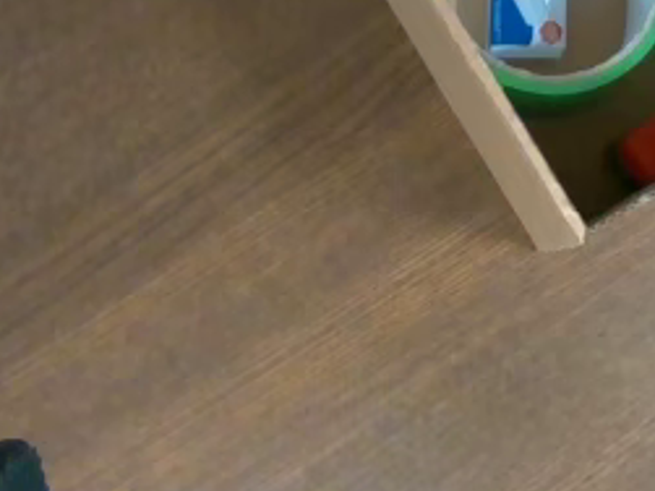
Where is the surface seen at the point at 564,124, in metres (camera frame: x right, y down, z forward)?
(0.095, -0.048, 0.327)

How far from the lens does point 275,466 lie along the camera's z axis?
0.346m

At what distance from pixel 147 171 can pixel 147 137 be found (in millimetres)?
14

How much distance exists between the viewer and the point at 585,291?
12.98 inches

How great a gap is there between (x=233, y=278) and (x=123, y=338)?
4.9cm

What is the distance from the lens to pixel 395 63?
0.343 meters

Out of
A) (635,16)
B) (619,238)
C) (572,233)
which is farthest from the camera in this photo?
(619,238)

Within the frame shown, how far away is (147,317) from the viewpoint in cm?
35.4

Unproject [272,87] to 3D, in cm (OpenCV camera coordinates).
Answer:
(-2.1, -6.5, 35.0)

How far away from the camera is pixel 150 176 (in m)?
0.356

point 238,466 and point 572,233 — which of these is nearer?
point 572,233

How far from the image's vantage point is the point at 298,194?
347mm

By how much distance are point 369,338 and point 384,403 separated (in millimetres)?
26

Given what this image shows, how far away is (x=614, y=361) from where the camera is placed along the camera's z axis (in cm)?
32.8

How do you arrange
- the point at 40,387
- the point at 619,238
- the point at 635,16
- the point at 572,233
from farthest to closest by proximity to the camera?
the point at 40,387, the point at 619,238, the point at 635,16, the point at 572,233

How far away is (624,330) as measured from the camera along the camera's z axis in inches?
12.88

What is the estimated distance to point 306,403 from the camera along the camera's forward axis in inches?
13.56

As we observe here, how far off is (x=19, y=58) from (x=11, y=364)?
122 millimetres

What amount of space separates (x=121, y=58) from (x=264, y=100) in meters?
0.061

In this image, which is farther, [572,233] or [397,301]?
[397,301]

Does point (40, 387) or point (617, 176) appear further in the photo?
point (40, 387)

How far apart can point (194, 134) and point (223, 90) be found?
21 millimetres

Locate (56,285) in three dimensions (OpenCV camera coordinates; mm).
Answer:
(-105, 15, 360)
